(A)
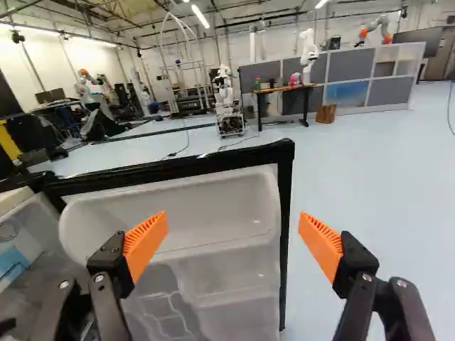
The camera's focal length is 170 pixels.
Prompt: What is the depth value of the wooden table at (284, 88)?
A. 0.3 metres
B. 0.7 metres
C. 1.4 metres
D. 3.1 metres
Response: D

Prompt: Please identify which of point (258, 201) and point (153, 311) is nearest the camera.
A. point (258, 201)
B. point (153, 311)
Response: A

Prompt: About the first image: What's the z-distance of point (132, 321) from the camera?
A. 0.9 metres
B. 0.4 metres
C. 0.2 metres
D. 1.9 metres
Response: B

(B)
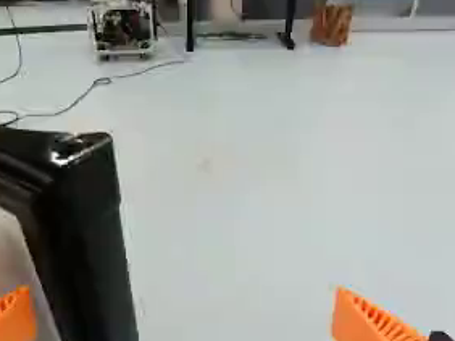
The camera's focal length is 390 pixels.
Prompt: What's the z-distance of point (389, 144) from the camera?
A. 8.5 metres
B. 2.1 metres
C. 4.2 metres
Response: B

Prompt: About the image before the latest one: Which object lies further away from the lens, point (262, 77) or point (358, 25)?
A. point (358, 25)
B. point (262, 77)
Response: A

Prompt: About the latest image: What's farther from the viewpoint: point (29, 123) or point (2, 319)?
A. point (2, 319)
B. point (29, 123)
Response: B

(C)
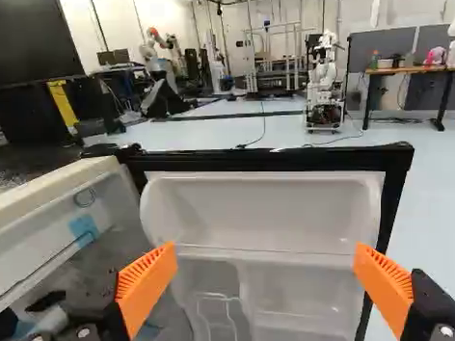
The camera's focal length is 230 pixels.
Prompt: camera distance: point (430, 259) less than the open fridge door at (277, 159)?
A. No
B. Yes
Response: A

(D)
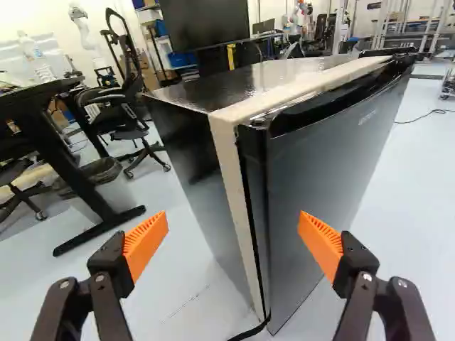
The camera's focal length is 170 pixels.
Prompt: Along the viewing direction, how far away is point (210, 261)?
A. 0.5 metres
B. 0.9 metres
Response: B

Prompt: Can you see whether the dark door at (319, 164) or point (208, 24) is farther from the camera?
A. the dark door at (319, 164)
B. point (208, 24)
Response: B

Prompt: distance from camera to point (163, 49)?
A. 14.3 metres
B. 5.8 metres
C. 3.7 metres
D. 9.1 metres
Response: C

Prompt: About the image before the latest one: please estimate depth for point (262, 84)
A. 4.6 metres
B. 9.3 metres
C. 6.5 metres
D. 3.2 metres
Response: C

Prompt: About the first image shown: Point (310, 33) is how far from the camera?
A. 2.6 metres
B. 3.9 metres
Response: A

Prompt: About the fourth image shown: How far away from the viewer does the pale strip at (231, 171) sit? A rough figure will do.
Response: 0.2 metres

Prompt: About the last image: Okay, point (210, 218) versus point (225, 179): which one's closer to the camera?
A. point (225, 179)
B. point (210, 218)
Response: A

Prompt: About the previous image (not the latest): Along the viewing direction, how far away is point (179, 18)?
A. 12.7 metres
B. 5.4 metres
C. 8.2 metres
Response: C

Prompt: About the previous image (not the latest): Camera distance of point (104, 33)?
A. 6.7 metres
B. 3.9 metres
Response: A

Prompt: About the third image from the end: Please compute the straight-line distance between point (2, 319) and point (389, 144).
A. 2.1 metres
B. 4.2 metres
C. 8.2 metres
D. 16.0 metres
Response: A

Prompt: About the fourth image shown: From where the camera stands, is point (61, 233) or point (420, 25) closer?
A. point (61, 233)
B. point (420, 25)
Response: A

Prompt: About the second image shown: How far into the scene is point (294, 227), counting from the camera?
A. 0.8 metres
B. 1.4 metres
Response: B

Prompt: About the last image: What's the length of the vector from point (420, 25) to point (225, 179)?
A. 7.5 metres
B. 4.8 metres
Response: A

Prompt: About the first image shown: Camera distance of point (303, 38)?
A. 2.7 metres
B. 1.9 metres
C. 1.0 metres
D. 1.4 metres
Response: A

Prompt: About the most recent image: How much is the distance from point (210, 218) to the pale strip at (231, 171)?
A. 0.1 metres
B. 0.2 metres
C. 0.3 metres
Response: C

